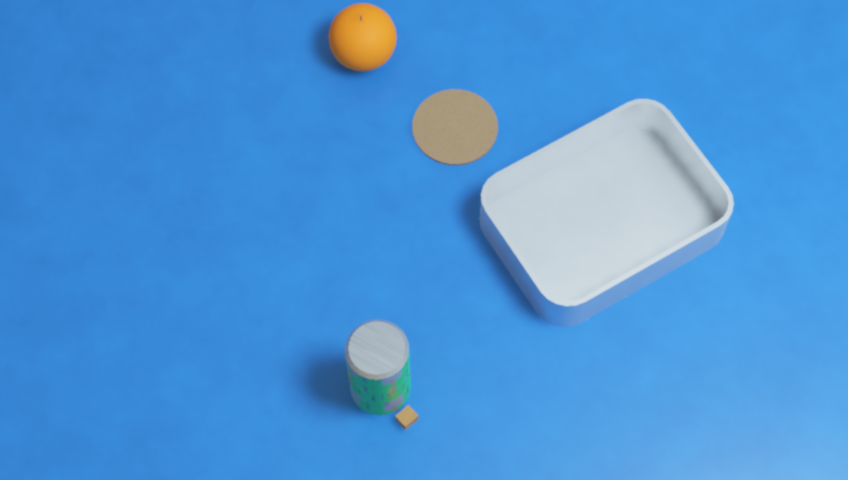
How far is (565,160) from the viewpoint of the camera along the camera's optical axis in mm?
1769

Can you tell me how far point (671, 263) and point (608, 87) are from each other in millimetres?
252

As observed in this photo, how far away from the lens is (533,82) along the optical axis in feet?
5.99

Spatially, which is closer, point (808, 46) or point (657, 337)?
point (657, 337)

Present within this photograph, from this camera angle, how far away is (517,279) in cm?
170.3

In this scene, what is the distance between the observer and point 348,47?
1.78m

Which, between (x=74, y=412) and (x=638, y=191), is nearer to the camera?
(x=74, y=412)

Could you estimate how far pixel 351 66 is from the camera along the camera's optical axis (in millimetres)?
1798

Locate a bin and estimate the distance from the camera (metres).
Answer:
(604, 211), 1.747 metres

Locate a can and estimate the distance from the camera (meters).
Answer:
(378, 366), 1.542 meters

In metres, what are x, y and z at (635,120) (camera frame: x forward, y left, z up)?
(1.777, -0.248, 0.140)

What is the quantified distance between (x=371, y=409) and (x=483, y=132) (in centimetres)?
37.2

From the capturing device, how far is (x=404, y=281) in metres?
1.72

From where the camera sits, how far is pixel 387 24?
1.79 m

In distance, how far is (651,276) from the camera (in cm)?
169.2

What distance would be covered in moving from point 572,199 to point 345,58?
315 millimetres

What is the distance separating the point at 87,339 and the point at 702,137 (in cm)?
75.0

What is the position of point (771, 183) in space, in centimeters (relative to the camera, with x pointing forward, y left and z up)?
(176.5, -40.5, 6.6)
